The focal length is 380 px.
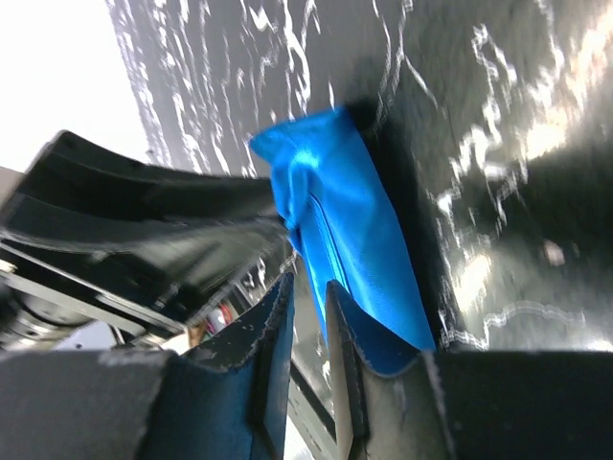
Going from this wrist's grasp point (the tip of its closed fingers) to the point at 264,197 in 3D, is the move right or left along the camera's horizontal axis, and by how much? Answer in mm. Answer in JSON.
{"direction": "left", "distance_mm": 24}

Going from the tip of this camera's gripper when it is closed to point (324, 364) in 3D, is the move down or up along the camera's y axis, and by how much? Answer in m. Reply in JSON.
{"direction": "down", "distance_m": 0.087}

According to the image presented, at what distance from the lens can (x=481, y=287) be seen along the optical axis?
130 millimetres

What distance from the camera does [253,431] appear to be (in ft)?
0.200

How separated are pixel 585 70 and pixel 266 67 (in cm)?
15.0

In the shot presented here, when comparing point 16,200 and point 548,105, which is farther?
point 16,200

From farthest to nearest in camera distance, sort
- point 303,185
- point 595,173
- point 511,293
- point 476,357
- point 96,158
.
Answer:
point 96,158 > point 303,185 > point 511,293 > point 595,173 > point 476,357

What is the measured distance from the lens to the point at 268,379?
6.6 cm

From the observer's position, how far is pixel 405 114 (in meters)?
0.128

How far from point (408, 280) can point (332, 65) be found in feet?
0.298

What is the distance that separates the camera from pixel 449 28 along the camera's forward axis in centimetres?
10.2

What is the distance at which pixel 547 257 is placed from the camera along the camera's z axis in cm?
10.5

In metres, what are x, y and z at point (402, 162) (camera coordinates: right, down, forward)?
(0.034, -0.026, 0.138)

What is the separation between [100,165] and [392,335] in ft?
0.571

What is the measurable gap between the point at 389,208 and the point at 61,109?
608 mm

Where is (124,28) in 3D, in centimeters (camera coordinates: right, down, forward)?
(-21.9, -24.2, 43.6)

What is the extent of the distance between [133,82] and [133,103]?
2.99 inches

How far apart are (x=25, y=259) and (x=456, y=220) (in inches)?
6.88

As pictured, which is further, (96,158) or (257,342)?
(96,158)

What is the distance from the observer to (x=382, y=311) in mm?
154

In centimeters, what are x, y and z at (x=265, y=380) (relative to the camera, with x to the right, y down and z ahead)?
(-0.8, 2.5, 6.4)

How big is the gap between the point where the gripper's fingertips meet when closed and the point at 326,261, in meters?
0.036

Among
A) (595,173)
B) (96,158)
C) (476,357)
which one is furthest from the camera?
(96,158)

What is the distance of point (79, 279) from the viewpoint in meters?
0.166

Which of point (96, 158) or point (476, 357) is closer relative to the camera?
point (476, 357)

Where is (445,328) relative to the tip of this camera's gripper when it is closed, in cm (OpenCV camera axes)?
(5.8, 2.0, 0.6)

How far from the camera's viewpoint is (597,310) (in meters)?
0.099
